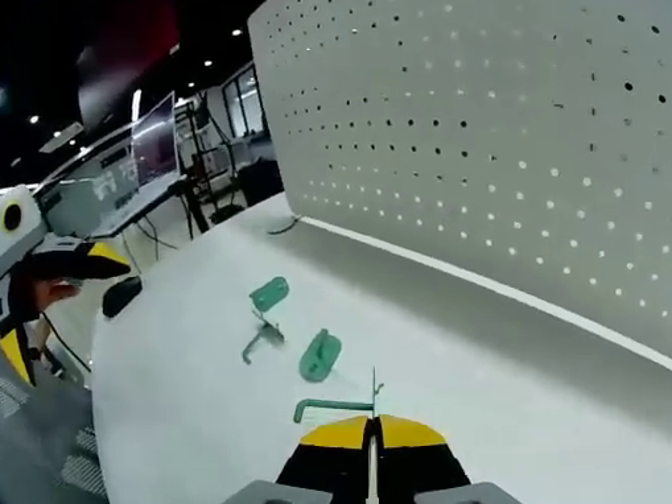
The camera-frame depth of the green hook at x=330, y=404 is 177 mm.
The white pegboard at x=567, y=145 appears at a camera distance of 131 mm.
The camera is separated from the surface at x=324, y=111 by 303 mm.
